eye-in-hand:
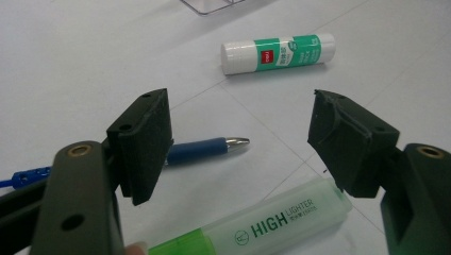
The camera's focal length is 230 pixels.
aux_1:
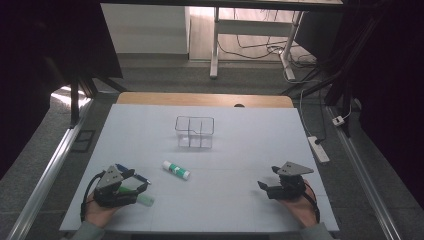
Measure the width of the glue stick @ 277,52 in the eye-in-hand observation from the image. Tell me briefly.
About 1.0 inches.
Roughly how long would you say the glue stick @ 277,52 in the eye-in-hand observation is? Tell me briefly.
Looks like 3.8 inches.
